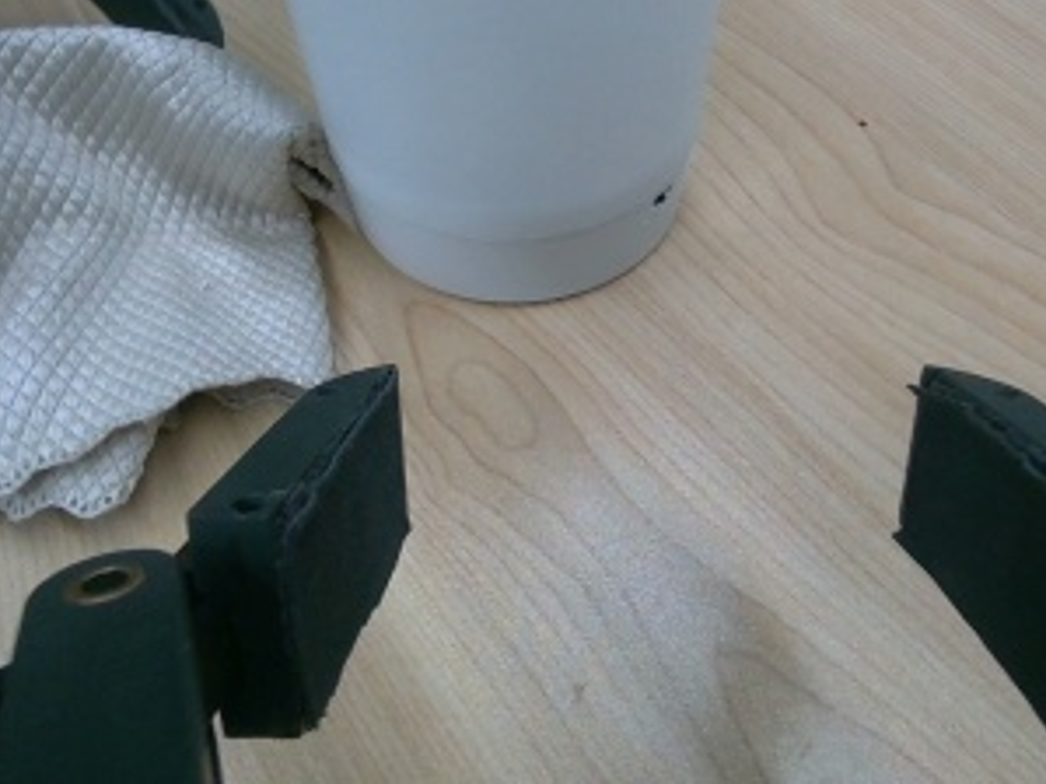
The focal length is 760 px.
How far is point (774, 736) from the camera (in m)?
0.129
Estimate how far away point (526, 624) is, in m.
0.137
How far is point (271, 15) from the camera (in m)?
0.224
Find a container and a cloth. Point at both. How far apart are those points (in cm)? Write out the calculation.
Container: pixel (505, 103), depth ≈ 12.9 cm
Cloth: pixel (75, 239), depth ≈ 15.2 cm
Gap in the image plane ≈ 9.1 cm
Depth gap = 15.2 − 12.9 = 2.3 cm
Total distance = √(gap in the image plane² + depth gap²) = √(9.1² + 2.3²) = 9.4 cm
